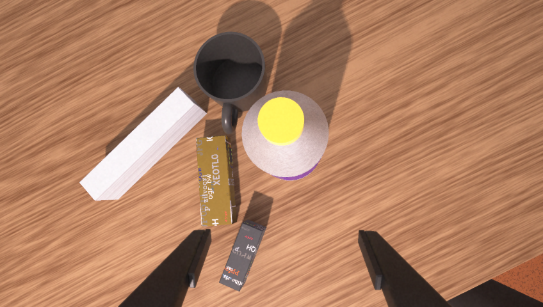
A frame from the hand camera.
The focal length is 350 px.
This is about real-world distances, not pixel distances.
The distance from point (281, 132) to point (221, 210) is 16 cm.
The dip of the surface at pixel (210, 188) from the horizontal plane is 0 degrees.
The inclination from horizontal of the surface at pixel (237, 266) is 0 degrees.
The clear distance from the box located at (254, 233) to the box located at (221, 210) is 1 cm.
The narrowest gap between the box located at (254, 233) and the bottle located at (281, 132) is 5 cm.
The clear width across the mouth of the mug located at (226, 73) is 7 cm.
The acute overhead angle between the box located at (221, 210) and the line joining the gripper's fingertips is 85 degrees.
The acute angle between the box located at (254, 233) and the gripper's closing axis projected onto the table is 69 degrees.
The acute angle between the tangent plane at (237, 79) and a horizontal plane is 0 degrees.
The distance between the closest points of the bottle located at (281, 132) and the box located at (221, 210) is 3 cm.
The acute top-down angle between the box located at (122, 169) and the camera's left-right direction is 44 degrees.
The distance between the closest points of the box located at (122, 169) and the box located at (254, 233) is 12 cm.
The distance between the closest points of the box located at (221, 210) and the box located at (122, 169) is 2 cm.
